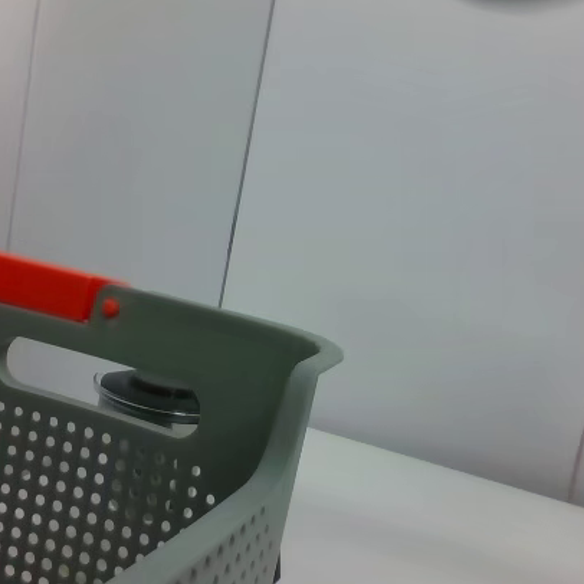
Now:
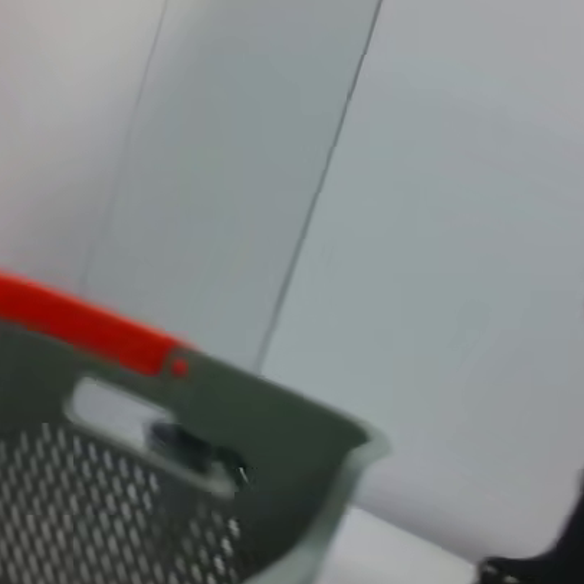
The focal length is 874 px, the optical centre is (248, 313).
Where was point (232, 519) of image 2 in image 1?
[195, 466]
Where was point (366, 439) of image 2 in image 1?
[314, 351]
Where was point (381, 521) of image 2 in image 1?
[376, 448]
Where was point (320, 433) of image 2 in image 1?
[270, 355]
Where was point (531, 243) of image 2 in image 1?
[484, 138]
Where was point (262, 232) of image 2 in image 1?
[206, 173]
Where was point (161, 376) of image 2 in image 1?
[95, 325]
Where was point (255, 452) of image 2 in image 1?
[206, 388]
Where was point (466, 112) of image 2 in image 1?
[396, 12]
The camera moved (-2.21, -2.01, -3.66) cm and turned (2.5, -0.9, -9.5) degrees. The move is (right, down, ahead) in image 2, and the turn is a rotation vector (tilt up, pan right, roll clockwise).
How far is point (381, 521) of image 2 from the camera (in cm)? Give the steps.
In image 1: (376, 448)
Lens distortion: small
With the camera's turn undone = (376, 448) rotated by (-2.5, 0.9, 9.5) degrees = (364, 508)
Shift in x = 364 − 381 = -17 px
Pixels from centre = 364 − 248 = 116 px
Depth = (focal length × move right − pixels from centre × move ahead) ÷ shift = (874 × (-2.21) − 116 × (-3.66)) ÷ (-17) = (-1931.54 − (-424.56)) ÷ (-17) = -1506.98 ÷ (-17) = 88.6 cm
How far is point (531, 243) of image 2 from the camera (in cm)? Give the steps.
In image 1: (484, 138)
Lens distortion: small
With the camera's turn undone = (484, 138) rotated by (-2.5, 0.9, 9.5) degrees = (520, 219)
Shift in y = 219 − 243 = -24 px
Pixels from centre = 219 − 313 = -94 px
Depth = (focal length × move down − pixels from centre × move ahead) ÷ shift = (874 × (-2.01) − (-94) × (-3.66)) ÷ (-24) = (-1756.74 − 344.04) ÷ (-24) = -2100.78 ÷ (-24) = 87.5 cm
